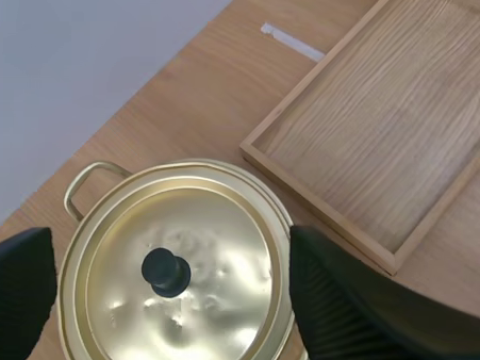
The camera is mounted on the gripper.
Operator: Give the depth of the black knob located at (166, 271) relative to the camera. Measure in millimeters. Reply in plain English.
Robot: The depth of the black knob located at (166, 271) is 257 millimeters.
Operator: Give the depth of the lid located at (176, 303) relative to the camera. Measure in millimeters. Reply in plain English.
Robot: The depth of the lid located at (176, 303) is 268 millimeters.
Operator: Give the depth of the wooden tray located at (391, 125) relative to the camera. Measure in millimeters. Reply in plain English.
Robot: The depth of the wooden tray located at (391, 125) is 359 millimeters.
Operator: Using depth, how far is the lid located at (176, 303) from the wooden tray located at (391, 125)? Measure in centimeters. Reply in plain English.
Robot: The real-world distance between the lid located at (176, 303) and the wooden tray located at (391, 125) is approximately 23 centimeters.
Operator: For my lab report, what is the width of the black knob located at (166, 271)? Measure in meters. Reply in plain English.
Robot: For the black knob located at (166, 271), the width is 0.03 meters.
